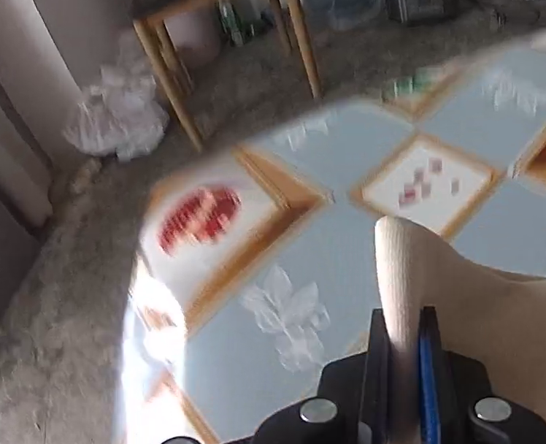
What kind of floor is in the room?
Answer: The floor is rough, grey and looks like bare concrete.
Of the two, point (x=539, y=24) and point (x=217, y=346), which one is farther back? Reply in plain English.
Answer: Point (x=539, y=24) is further.
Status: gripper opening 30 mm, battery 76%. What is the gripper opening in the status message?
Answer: The gripper opening is 30 mm.
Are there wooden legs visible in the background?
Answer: Yes, near the top.
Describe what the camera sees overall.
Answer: A pale blue surface with white, brown and red printed patterns fills much of the view, with bright light falling on its left edge. A beige object stands at the lower right beside the dark parts of the gripper. Behind it are a rough grey floor, some wooden legs and a crumpled whitish plastic bag.
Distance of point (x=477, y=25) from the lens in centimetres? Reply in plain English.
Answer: About 119.9 cm from the camera.
